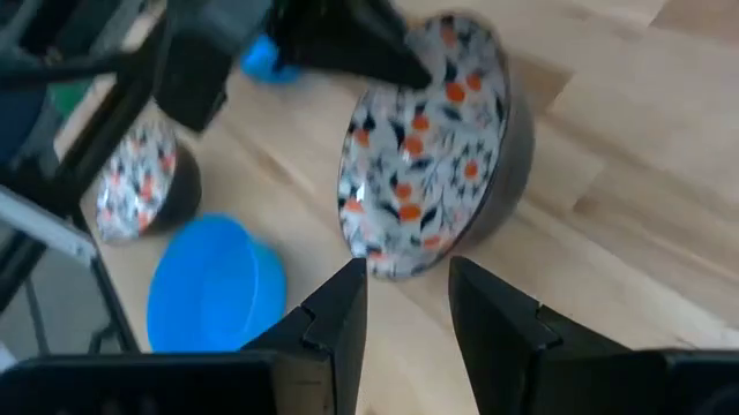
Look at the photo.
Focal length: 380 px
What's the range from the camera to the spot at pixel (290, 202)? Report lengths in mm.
331 mm.
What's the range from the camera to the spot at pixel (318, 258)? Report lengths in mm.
299 mm.
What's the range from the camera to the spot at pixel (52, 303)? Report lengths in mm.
477 mm.
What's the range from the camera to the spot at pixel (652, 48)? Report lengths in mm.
225 mm.
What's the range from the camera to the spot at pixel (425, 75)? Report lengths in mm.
198 mm.
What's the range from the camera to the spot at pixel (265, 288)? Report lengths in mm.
267 mm.
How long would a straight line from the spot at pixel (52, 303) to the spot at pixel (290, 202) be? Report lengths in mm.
393 mm.
